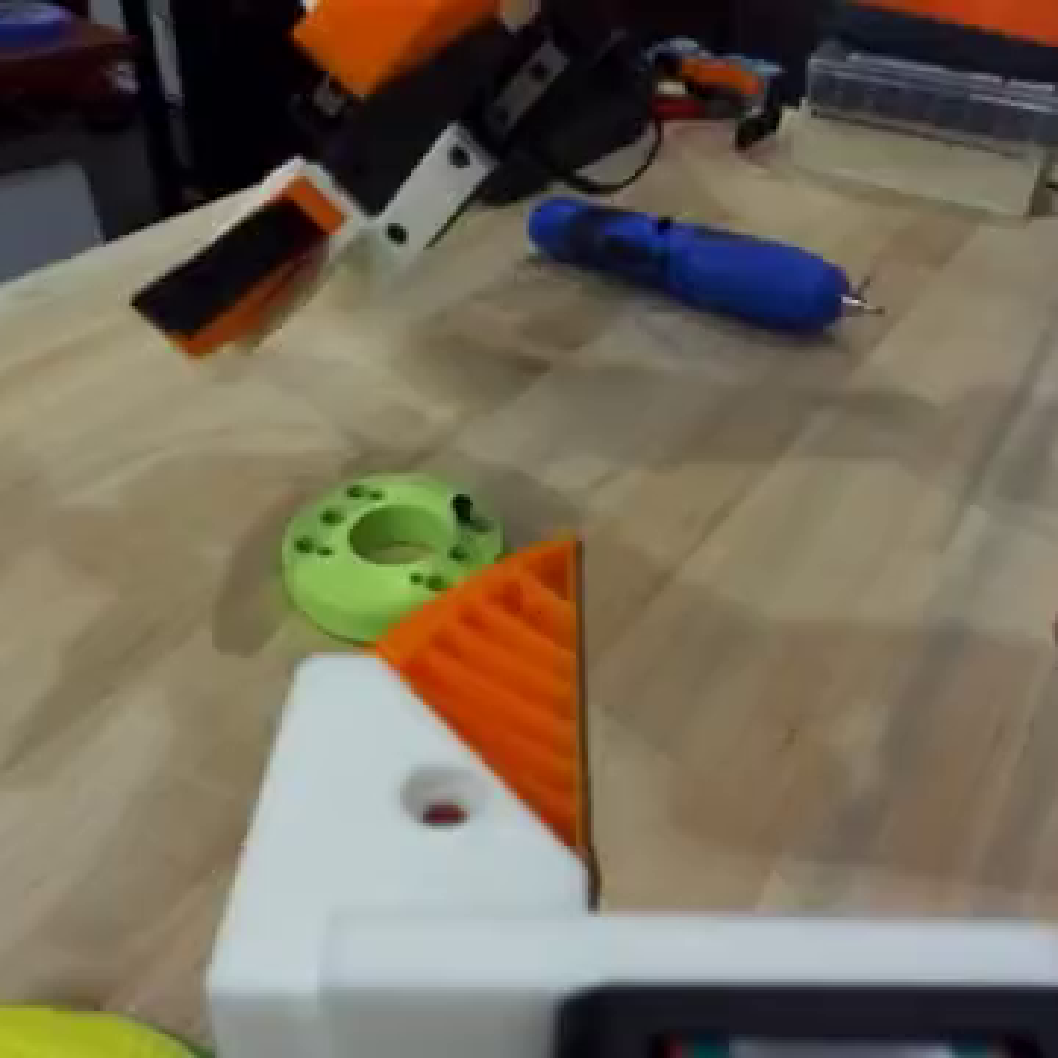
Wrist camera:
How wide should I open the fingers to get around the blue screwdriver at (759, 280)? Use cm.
4.2
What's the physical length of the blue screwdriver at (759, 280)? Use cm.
22.2
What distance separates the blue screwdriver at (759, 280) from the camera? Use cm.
61.0
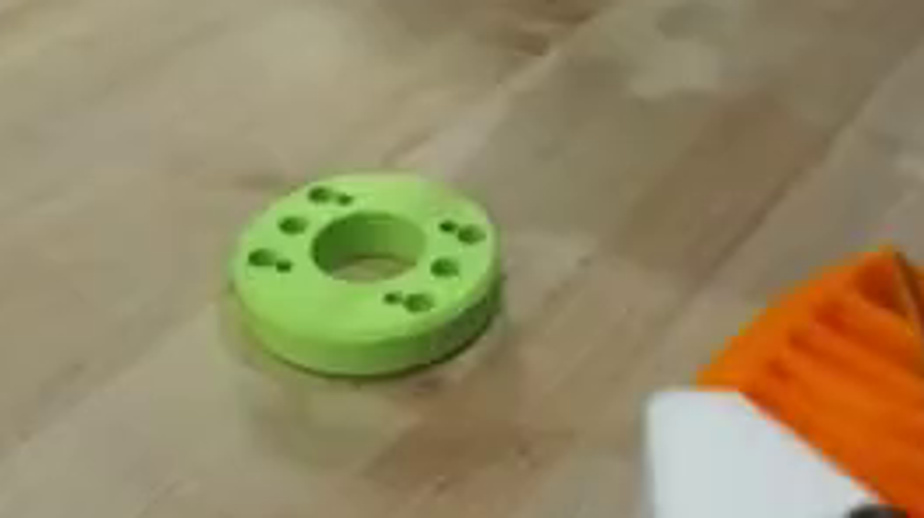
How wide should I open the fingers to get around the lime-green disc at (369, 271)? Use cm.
8.8
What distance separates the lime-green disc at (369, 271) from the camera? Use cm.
44.7
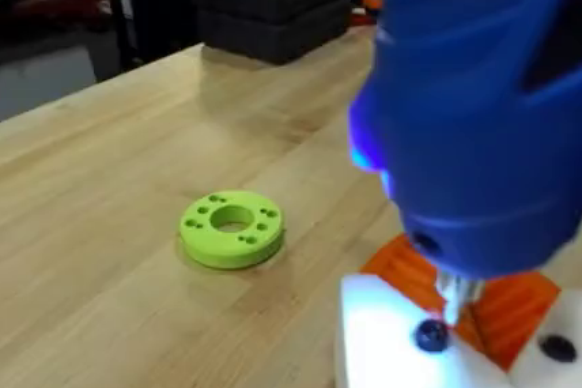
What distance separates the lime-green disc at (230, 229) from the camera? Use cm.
44.7
